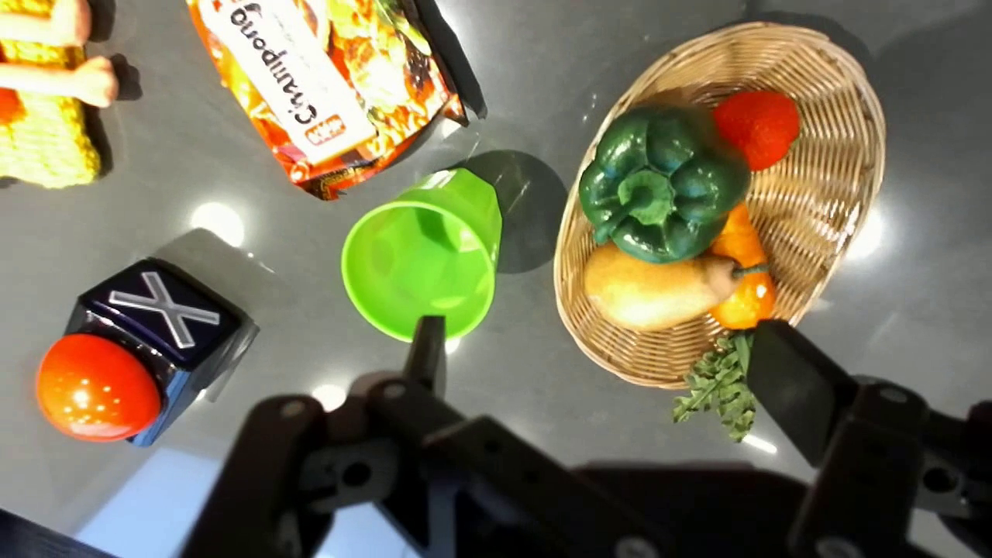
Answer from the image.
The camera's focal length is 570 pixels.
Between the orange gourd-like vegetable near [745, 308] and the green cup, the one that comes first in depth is the orange gourd-like vegetable.
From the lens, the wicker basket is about 14 inches away.
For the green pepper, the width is 3 inches.
